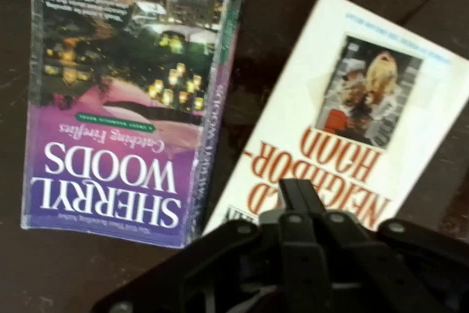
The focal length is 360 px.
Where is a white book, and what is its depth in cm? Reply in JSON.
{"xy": [374, 89], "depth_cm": 21.9}
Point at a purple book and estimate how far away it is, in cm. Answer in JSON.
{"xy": [131, 58], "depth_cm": 20.9}
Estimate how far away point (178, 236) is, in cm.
23.3
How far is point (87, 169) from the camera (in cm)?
22.7
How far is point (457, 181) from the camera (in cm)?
24.0
